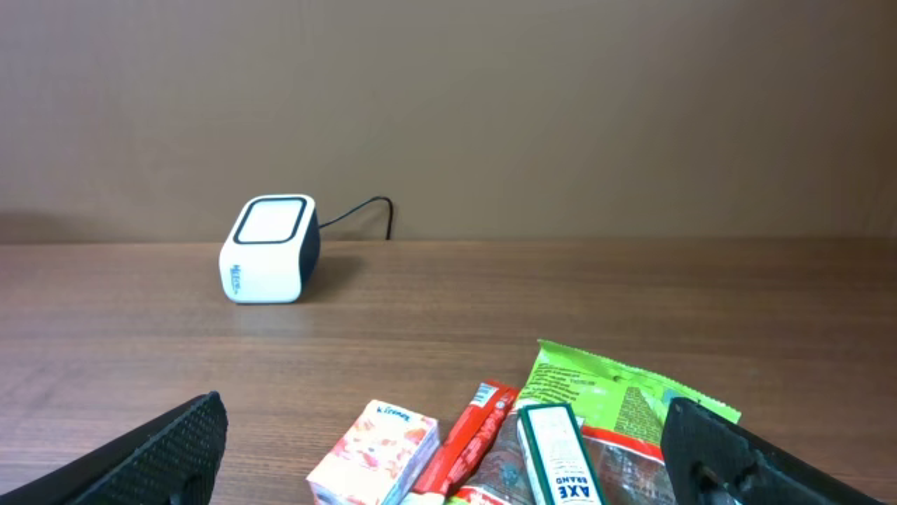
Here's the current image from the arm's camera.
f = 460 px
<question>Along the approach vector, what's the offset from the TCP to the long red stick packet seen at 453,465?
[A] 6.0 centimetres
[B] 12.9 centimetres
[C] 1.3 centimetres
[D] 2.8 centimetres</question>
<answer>B</answer>
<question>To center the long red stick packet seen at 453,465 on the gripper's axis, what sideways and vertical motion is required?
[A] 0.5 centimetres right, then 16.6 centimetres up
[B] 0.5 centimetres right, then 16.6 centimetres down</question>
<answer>B</answer>
